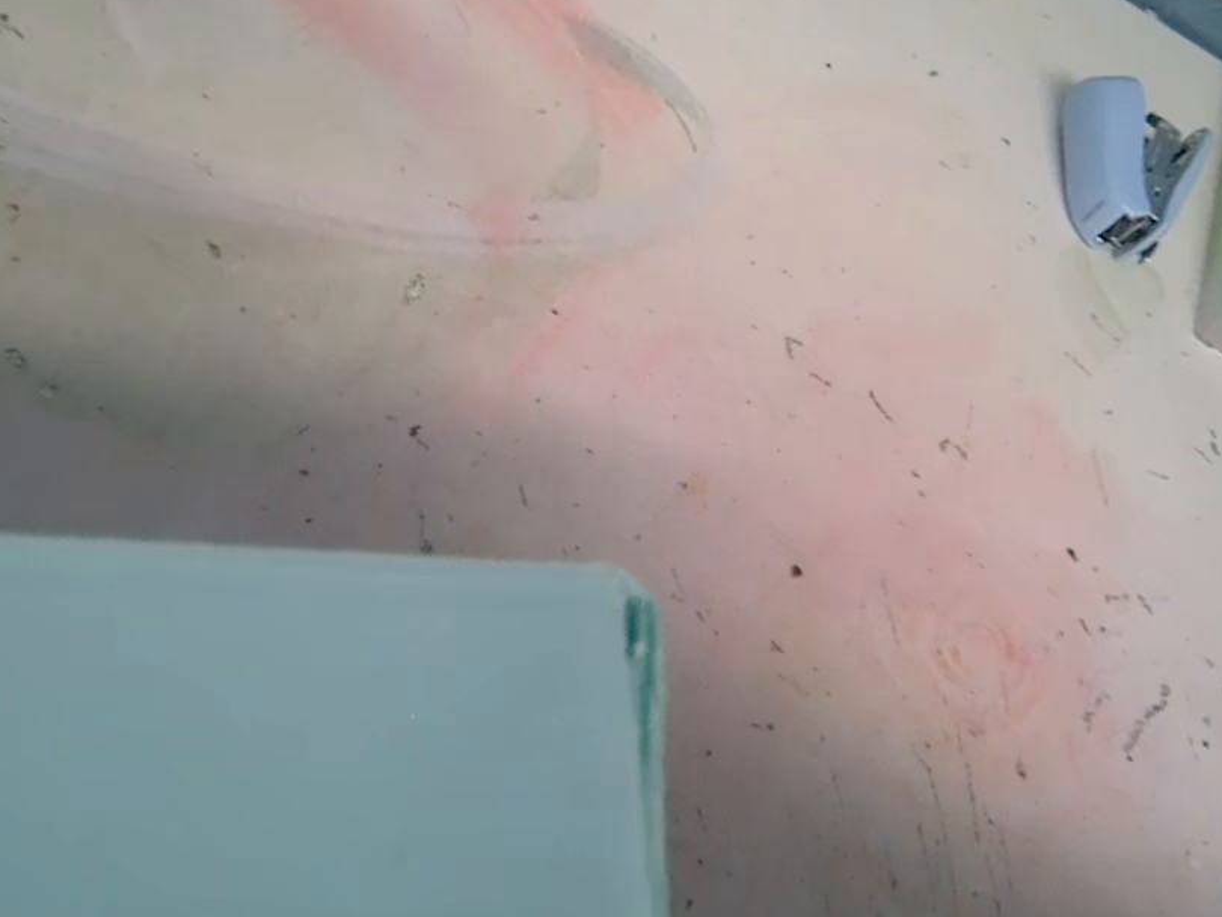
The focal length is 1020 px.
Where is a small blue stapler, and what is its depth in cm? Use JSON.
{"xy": [1130, 159], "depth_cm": 35.1}
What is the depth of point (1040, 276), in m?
0.35
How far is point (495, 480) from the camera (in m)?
0.24
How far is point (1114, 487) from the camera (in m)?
0.32
